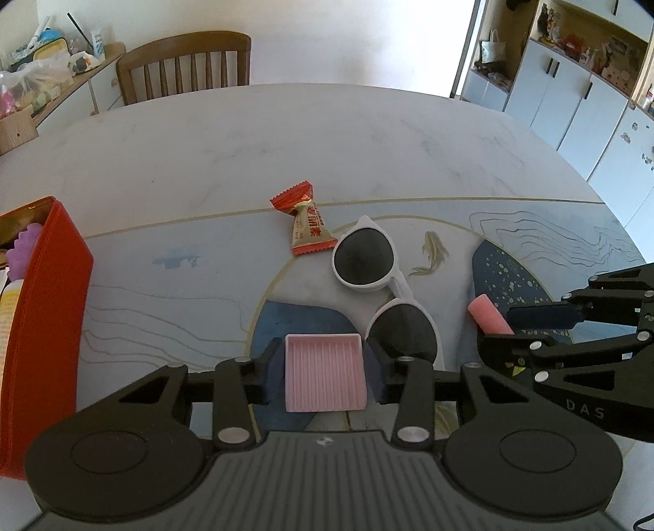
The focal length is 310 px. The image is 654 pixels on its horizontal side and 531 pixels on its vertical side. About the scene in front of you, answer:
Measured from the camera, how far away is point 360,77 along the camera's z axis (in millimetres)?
997

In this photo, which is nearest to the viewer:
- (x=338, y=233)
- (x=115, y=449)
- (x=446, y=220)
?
(x=115, y=449)

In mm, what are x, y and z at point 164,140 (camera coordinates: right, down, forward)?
(-186, -153, 299)

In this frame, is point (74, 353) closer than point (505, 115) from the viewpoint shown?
Yes

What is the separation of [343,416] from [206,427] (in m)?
0.073

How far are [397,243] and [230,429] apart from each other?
7.63 inches

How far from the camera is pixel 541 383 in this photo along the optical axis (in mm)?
104

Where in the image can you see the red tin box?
(48,311)

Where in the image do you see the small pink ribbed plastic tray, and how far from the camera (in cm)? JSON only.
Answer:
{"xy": [324, 372], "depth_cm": 14.7}

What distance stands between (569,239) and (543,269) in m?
0.090

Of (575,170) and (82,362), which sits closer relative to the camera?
(82,362)

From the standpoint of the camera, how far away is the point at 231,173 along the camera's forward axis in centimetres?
26.4

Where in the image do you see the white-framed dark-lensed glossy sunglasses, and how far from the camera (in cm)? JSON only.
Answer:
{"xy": [365, 257], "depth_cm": 19.7}

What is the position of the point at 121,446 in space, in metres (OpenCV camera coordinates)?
(-0.043, 0.038, 0.047)

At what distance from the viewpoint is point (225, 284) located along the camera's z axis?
19.4 cm

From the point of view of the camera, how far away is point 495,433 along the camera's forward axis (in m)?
0.053

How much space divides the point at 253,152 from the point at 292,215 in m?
0.105

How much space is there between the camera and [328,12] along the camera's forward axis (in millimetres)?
762

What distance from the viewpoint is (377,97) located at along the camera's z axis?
41.1 centimetres

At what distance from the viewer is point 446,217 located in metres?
0.253

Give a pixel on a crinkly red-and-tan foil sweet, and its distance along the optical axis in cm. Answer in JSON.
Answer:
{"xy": [306, 223], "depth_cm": 21.1}
